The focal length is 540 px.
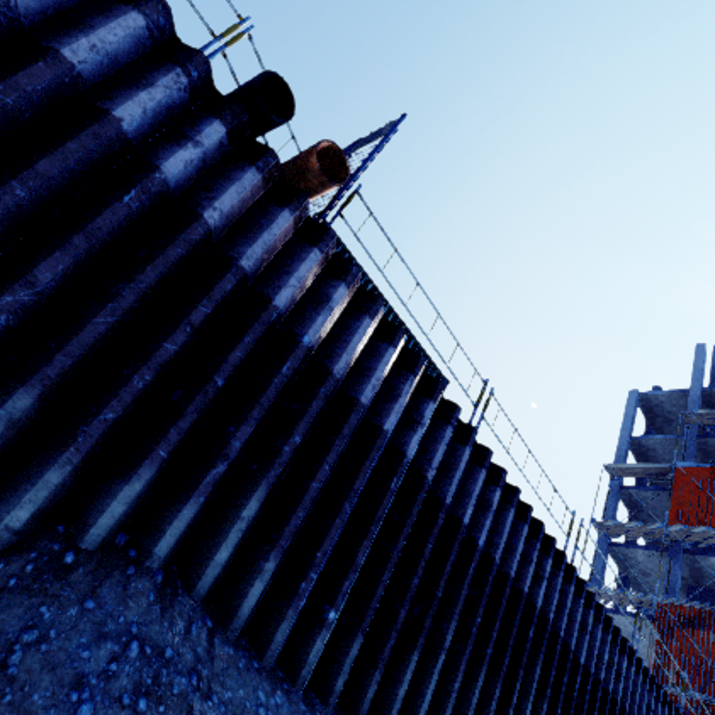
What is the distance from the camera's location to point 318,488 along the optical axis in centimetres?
555

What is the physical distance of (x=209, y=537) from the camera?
475 cm

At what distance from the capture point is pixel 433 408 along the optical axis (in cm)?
707

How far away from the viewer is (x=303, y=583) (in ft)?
17.3

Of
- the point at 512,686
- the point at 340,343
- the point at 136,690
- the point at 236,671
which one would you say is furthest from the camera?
the point at 512,686

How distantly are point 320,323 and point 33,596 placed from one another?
11.3 feet

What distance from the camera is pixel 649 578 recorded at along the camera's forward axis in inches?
1239

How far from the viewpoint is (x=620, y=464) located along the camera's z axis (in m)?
31.7

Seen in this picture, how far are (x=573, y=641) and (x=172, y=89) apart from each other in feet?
32.6

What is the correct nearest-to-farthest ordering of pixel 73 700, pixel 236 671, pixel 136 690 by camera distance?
pixel 73 700 < pixel 136 690 < pixel 236 671

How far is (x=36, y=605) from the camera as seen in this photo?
3.50 meters

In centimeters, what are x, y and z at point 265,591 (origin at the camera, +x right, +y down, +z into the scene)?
(-86, 224, 513)

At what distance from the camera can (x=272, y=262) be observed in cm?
570

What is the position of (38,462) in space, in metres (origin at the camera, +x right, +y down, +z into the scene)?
(-2.22, 0.75, 3.93)

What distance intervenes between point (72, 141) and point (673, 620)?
2955 centimetres

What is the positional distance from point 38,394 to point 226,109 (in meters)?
3.16

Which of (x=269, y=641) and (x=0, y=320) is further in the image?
(x=269, y=641)

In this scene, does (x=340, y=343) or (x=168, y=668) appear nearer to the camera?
(x=168, y=668)

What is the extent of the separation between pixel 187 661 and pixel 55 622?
989mm

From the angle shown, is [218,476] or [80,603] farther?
[218,476]

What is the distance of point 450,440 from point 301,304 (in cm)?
302

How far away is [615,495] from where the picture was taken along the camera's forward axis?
32632 mm

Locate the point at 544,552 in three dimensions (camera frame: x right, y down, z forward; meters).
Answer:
(3.17, 3.31, 8.84)
